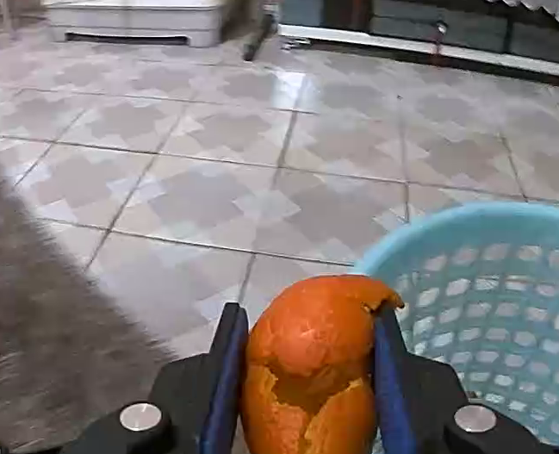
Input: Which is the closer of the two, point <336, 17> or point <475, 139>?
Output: point <475, 139>
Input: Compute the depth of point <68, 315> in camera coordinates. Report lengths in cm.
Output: approximately 22.8 cm
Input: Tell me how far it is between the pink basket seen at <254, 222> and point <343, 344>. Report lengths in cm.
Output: not in the image
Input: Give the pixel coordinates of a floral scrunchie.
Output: no floral scrunchie in view
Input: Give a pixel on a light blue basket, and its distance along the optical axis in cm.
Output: <487, 244>, 30.9 cm
